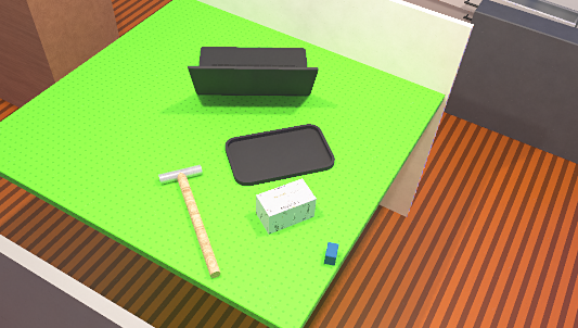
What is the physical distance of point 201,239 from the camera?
1277mm

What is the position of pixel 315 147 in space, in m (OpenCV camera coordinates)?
(0.073, -0.047, 1.535)

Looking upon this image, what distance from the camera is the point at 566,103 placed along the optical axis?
2279 millimetres

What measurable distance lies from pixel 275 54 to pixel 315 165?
0.49 meters

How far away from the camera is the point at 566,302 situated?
193.7 centimetres

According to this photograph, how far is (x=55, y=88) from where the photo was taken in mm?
1659

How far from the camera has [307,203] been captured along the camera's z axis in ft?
4.30

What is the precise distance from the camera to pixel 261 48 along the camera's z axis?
1827 mm

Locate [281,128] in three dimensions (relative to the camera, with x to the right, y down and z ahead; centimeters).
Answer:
(-2.2, -10.0, 156.3)

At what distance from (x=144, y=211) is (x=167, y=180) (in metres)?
0.10

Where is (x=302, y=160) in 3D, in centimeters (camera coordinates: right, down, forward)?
(3.5, -1.0, 149.8)

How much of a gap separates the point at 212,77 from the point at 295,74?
0.757 feet

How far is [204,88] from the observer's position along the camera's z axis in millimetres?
1614

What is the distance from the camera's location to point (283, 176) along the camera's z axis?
1442 millimetres

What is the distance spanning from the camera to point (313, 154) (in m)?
1.51
